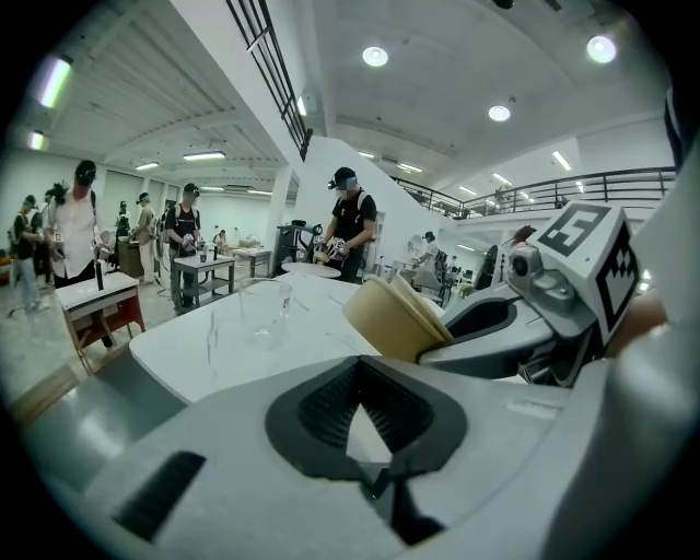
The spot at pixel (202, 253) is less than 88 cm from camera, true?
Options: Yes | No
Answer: No
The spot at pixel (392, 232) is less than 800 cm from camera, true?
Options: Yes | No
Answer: Yes
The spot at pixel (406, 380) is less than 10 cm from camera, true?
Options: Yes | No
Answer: Yes
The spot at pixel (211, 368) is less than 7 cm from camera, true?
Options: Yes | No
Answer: No
